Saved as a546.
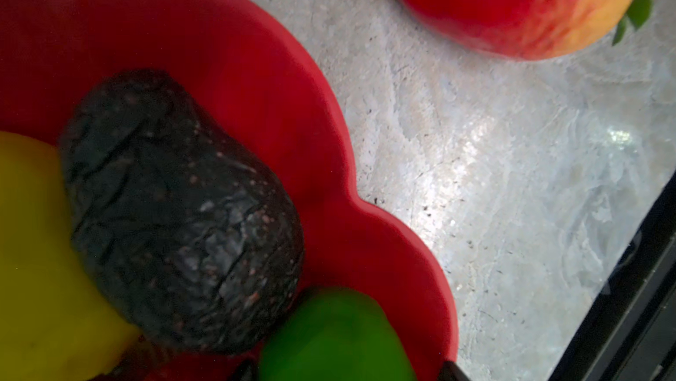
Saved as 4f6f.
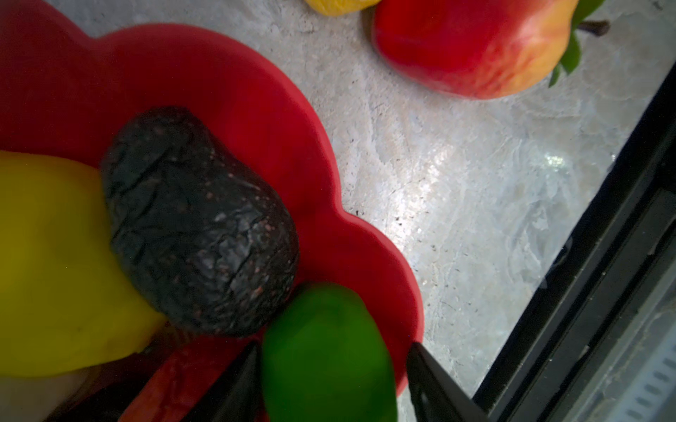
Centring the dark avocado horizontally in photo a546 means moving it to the right.
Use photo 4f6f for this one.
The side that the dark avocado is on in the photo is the left.
